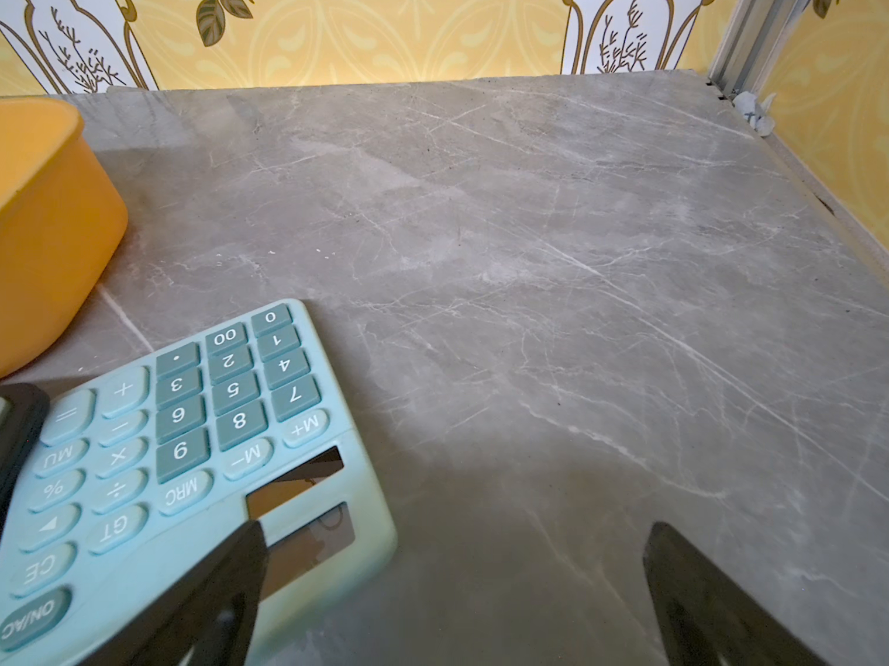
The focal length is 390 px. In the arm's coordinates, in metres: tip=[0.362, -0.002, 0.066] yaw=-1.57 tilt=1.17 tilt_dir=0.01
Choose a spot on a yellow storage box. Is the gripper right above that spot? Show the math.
Yellow storage box: at (1, 217)
Where the gripper would land: (452, 588)
Error right in the picture ≈ -0.187 m
Error up in the picture ≈ 0.112 m
Picture right, in the arm's axes = (cos(yaw), sin(yaw)) = (cos(-1.57), sin(-1.57)) = (0.001, -1.000)
Picture up, in the arm's axes = (-sin(yaw), cos(yaw)) = (1.000, 0.001)
Move = error right × picture right + error up × picture up = -0.187 × (0.001, -1.000) + 0.112 × (1.000, 0.001) = (0.112, 0.187) m
Goal = tip + move = (0.362, -0.002) + (0.112, 0.187) = (0.474, 0.185) m
Length of the move = √(0.112² + 0.187²) = 0.218 m
Lined up (within 0.02 m)? 0.218 ≥ 0.02, so no
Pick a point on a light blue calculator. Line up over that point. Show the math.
Light blue calculator: at (212, 436)
Where the gripper would land: (452, 588)
Error right in the picture ≈ -0.093 m
Error up in the picture ≈ 0.043 m
Picture right, in the arm's axes = (cos(yaw), sin(yaw)) = (cos(-1.57), sin(-1.57)) = (0.001, -1.000)
Picture up, in the arm's axes = (-sin(yaw), cos(yaw)) = (1.000, 0.001)
Move = error right × picture right + error up × picture up = -0.093 × (0.001, -1.000) + 0.043 × (1.000, 0.001) = (0.043, 0.093) m
Goal = tip + move = (0.362, -0.002) + (0.043, 0.093) = (0.405, 0.091) m
Length of the move = √(0.043² + 0.093²) = 0.102 m
Lined up before moving (within 0.02 m)? 0.102 ≥ 0.02, so no
